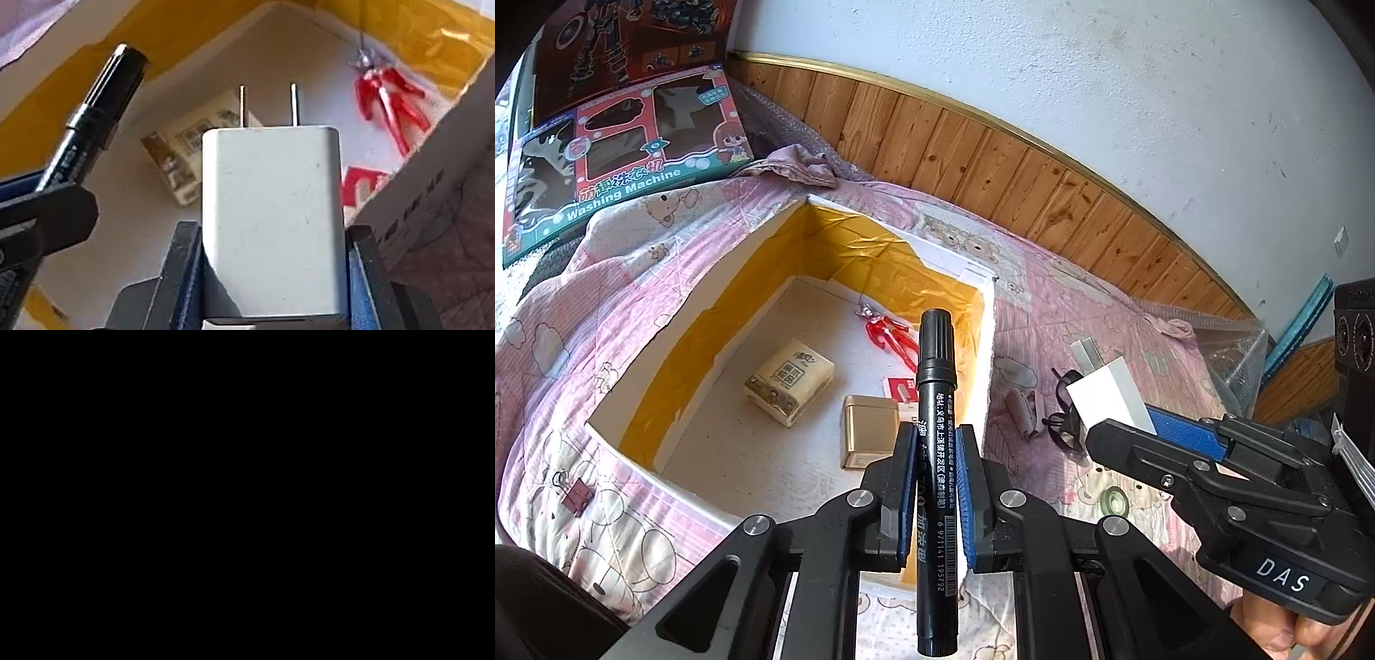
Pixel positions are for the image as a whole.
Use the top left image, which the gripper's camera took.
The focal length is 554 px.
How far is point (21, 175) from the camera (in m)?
0.16
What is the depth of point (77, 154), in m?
0.16
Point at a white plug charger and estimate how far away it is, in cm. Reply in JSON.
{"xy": [273, 221], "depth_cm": 11.3}
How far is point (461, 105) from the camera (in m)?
0.25
